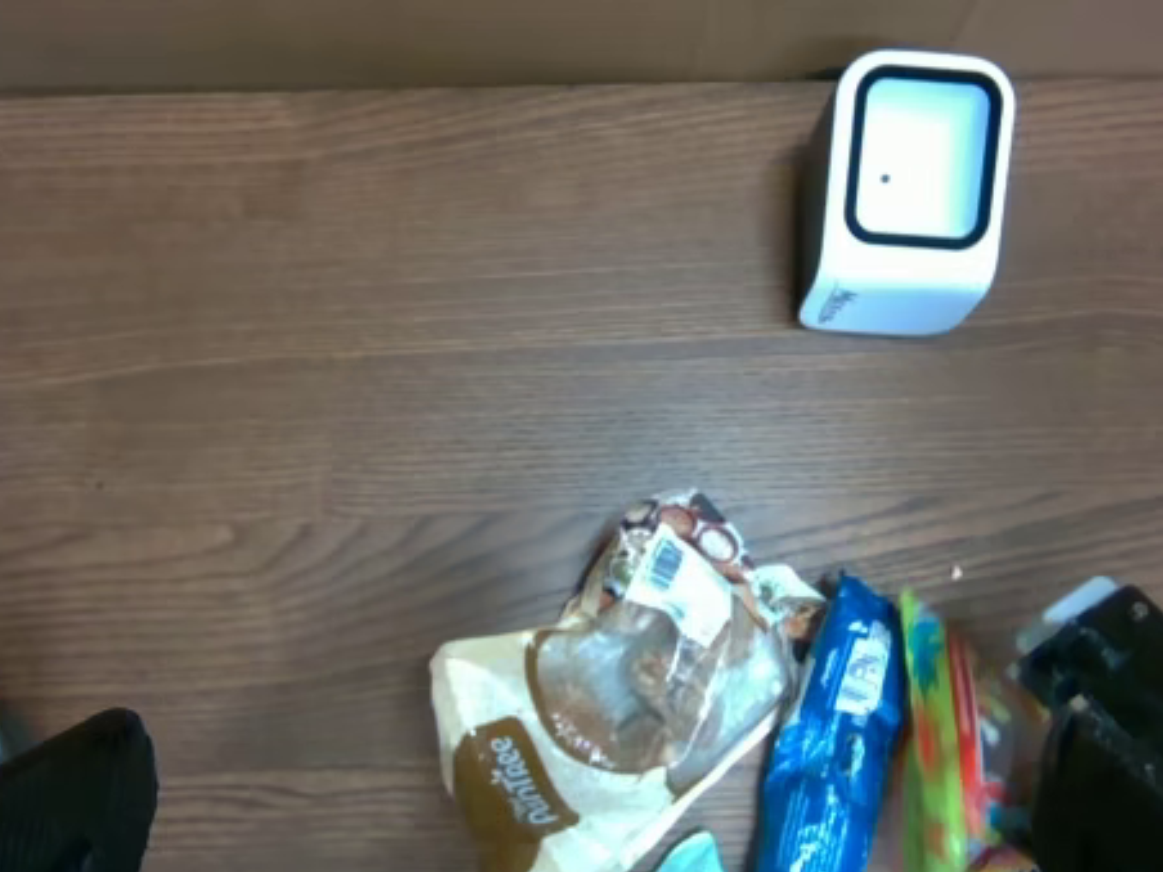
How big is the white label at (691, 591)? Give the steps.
Real size: about 4.9 cm
Opposite edges: (643, 560), (729, 616)
Size in pixels = sqrt((729 - 643)^2 + (616 - 560)^2) = 103 px
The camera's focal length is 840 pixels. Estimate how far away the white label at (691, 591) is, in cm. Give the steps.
Depth = focal length * real size / size in pixels = 840 * 4.9 / 103 = 40.0 cm
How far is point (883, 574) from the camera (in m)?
0.442
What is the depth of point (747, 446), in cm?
45.4
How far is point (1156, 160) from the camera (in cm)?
50.0
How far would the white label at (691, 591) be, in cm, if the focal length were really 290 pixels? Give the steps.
Depth = focal length * real size / size in pixels = 290 * 4.9 / 103 = 13.8 cm
